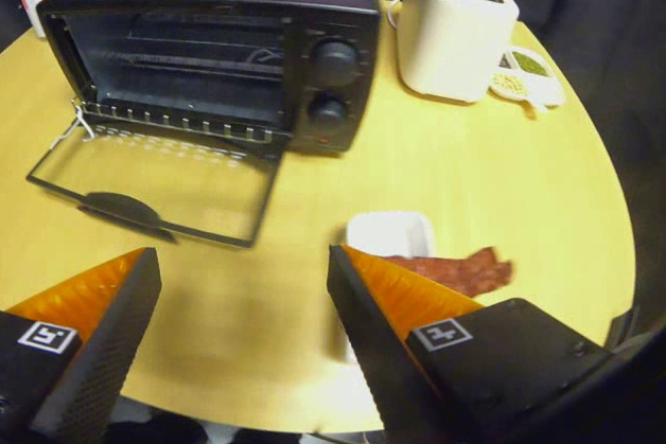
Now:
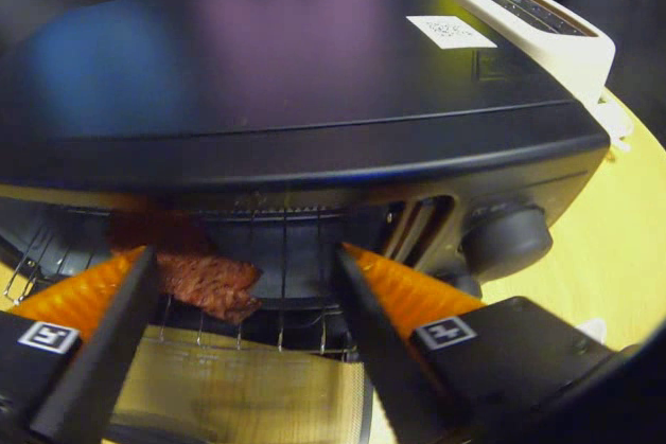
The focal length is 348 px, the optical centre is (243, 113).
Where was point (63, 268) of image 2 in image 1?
[110, 96]
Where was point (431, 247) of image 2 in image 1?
[292, 62]
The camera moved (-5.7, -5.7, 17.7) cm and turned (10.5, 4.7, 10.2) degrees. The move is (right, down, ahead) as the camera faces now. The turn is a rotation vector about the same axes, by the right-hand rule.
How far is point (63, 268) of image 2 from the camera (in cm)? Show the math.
In image 1: (110, 96)
Lens distortion: too large to triangulate
Depth by eye ≈ 23.4 cm
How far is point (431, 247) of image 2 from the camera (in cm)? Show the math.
In image 1: (292, 62)
Lens distortion: too large to triangulate
Depth by eye ≈ 10.6 cm
